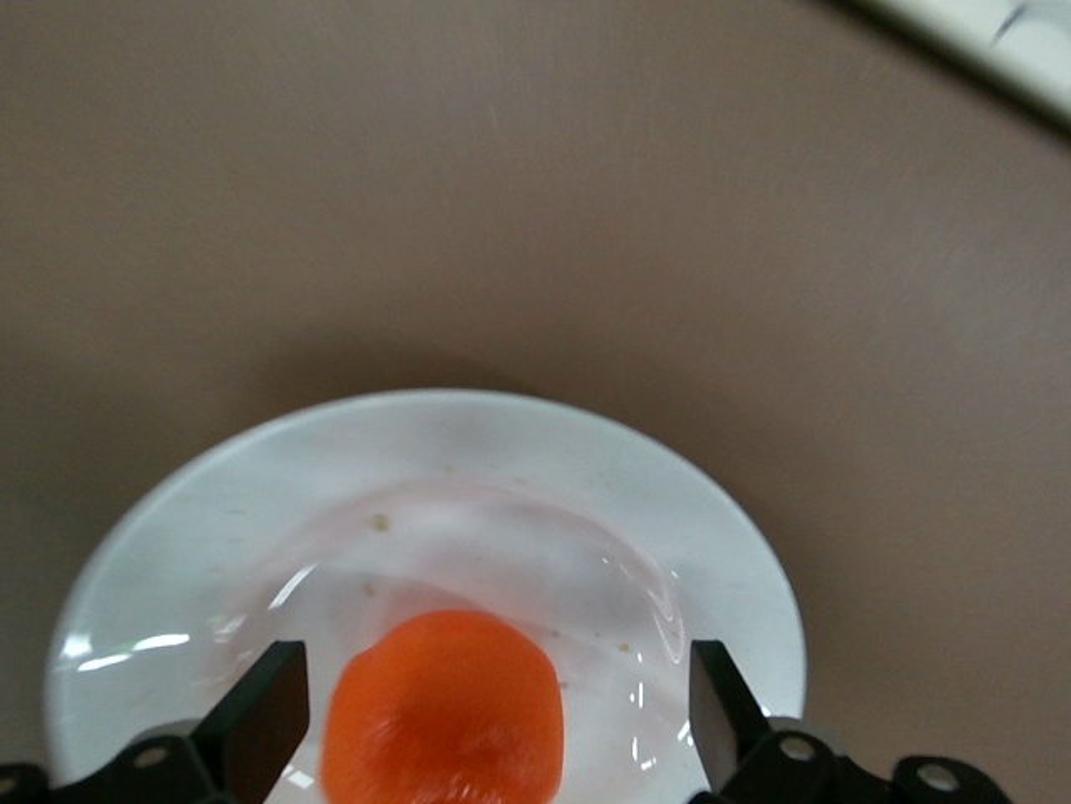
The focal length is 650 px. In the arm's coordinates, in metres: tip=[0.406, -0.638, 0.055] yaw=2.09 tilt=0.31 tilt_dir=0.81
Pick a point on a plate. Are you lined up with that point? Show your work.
Plate: at (352, 518)
Spot straight below the gripper: (494, 540)
Error right in the picture ≈ -0.044 m
Error up in the picture ≈ 0.012 m
Picture right, in the arm's axes = (cos(yaw), sin(yaw)) = (cos(2.09), sin(2.09)) = (-0.496, 0.868)
Picture up, in the arm's axes = (-sin(yaw), cos(yaw)) = (-0.868, -0.496)
Move = error right · picture right + error up · picture up = -0.044 · (-0.496, 0.868) + 0.012 · (-0.868, -0.496) = (0.011, -0.044) m
Goal = tip + move = (0.406, -0.638) + (0.011, -0.044) = (0.417, -0.682) m
Length of the move = √(0.011² + (-0.044)²) = 0.045 m
Lined up (within 0.02 m)? 0.045 ≥ 0.02, so no
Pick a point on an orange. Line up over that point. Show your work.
Orange: at (444, 712)
Spot straight below the gripper: (494, 540)
Error right in the picture ≈ -0.016 m
Error up in the picture ≈ -0.023 m
Picture right, in the arm's axes = (cos(yaw), sin(yaw)) = (cos(2.09), sin(2.09)) = (-0.496, 0.868)
Picture up, in the arm's axes = (-sin(yaw), cos(yaw)) = (-0.868, -0.496)
Move = error right · picture right + error up · picture up = -0.016 · (-0.496, 0.868) + (-0.023) · (-0.868, -0.496) = (0.028, -0.002) m
Goal = tip + move = (0.406, -0.638) + (0.028, -0.002) = (0.434, -0.640) m
Length of the move = √(0.028² + (-0.002)²) = 0.028 m
Lined up before the move (within 0.02 m)? 0.028 ≥ 0.02, so no
